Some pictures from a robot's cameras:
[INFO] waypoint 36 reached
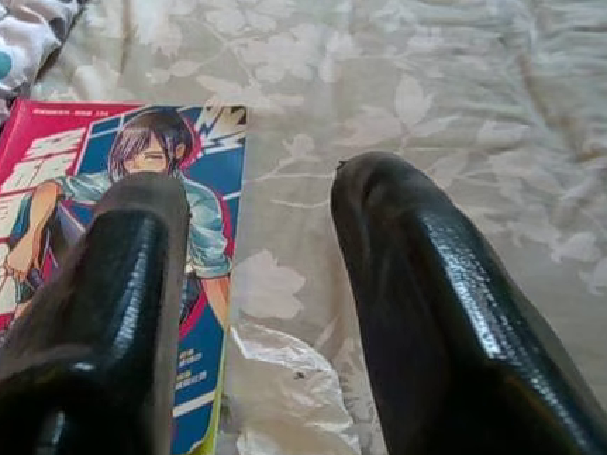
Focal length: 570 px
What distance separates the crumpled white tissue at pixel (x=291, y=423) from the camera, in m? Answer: Roughly 0.237 m.
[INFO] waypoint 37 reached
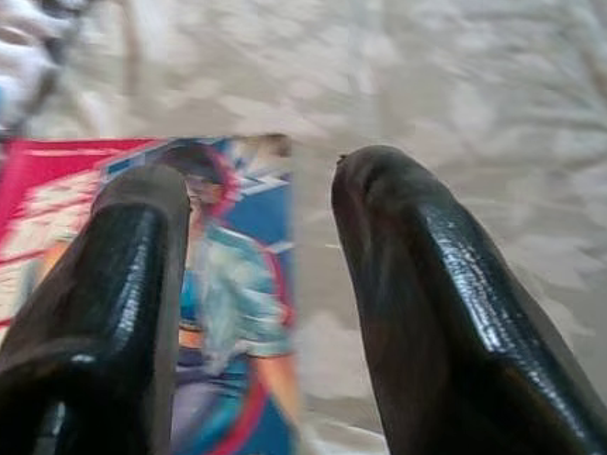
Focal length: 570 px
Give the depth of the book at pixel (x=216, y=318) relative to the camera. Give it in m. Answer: Roughly 0.231 m.
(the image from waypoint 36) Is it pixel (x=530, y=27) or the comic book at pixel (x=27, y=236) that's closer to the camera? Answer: The comic book at pixel (x=27, y=236).
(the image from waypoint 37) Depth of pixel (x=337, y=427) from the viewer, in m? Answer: Roughly 0.212 m.
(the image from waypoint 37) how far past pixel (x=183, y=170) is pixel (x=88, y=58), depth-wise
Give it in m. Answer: Roughly 0.056 m.
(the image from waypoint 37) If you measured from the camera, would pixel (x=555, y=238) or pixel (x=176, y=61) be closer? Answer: Pixel (x=555, y=238).
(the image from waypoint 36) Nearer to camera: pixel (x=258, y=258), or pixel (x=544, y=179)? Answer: Pixel (x=258, y=258).
